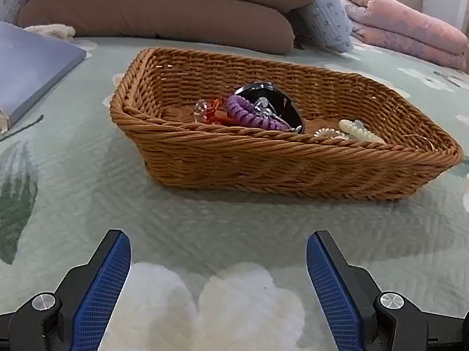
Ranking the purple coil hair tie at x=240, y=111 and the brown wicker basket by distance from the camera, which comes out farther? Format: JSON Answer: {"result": "brown wicker basket"}
